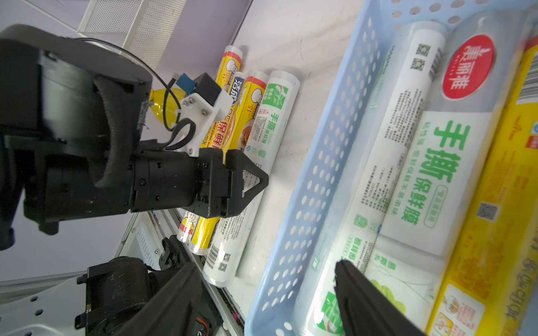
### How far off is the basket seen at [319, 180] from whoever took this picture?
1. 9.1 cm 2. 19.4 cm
2

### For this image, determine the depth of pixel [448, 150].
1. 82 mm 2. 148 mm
2

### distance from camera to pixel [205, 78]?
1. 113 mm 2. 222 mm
2

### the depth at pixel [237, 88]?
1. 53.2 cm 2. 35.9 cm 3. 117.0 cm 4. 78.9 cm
2

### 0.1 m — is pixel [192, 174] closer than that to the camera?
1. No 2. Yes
1

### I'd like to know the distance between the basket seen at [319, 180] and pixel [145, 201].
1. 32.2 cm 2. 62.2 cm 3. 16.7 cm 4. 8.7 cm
3

